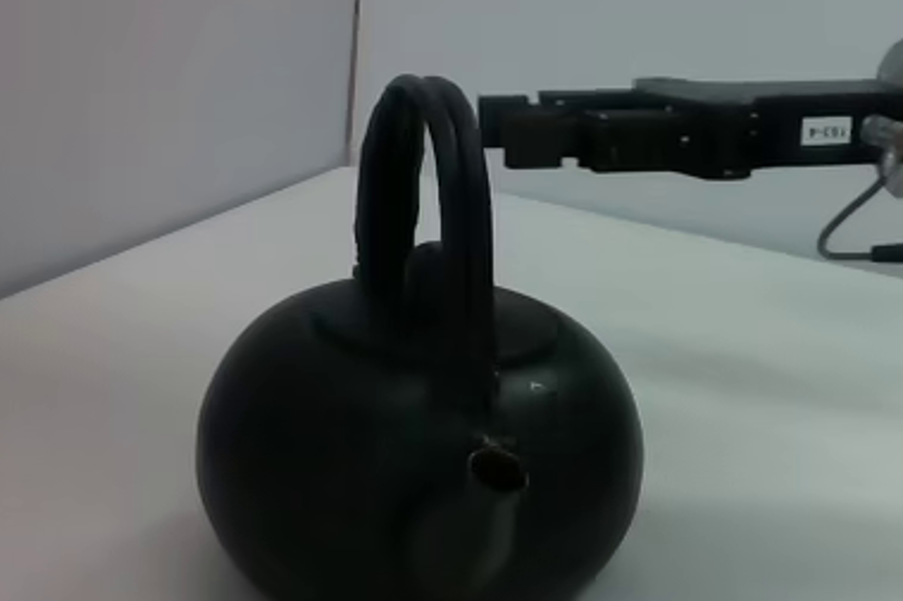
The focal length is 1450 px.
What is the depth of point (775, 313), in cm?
74.5
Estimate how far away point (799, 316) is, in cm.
74.6
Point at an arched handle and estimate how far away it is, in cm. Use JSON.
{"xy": [418, 108], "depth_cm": 40.0}
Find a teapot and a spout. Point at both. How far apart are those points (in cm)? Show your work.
Teapot: at (422, 440), depth ≈ 37.4 cm
Spout: at (465, 530), depth ≈ 36.6 cm
Difference across the image ≈ 2.5 cm
Depth difference = 37.4 - 36.6 = 0.8 cm
Straight-line distance = √(difference across the image² + depth difference²) = √(2.5² + 0.8²) = 2.6 cm
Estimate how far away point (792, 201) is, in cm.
84.8
